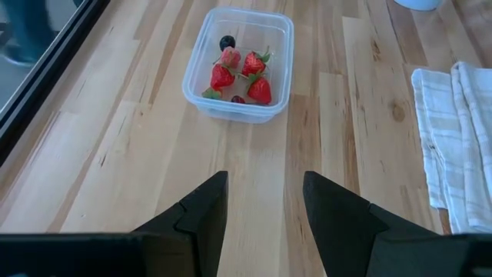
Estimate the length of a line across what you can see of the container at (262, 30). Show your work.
Real span ≈ 13.2 cm
Edges: (190, 58), (291, 71)
Span in the image = √((291 − 190)² + (71 − 58)²) = 102 px
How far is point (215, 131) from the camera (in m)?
0.31
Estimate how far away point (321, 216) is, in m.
0.09
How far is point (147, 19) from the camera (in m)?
0.40
